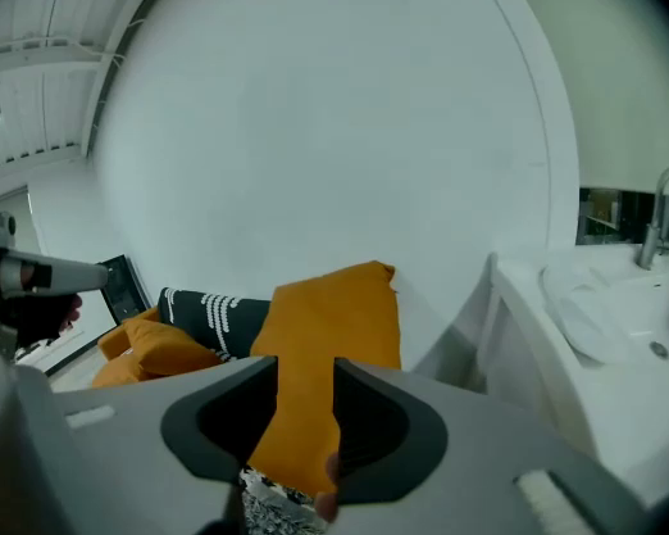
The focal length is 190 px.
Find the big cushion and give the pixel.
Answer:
[327,317]

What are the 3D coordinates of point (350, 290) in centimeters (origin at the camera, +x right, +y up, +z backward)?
(3.5, -5.0, -42.3)

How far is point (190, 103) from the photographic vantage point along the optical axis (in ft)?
1.64

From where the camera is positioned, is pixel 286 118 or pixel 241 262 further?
pixel 241 262

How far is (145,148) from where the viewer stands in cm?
69.8

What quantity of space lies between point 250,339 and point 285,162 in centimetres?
66.2

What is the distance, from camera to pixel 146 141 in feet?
2.21

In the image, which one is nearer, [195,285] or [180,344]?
[180,344]

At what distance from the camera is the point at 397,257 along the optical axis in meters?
0.49

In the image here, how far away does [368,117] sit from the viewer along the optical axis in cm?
37.9

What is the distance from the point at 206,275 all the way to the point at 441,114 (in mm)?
1072

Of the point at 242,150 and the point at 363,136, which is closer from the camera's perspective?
the point at 363,136

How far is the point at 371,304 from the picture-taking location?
39.5cm

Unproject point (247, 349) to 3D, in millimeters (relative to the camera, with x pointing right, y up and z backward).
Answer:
(-357, -350, -728)

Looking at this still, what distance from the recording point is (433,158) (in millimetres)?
371

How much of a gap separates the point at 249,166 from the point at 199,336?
960 millimetres

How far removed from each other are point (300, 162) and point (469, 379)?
81.5 centimetres

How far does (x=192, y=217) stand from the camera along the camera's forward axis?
730 millimetres
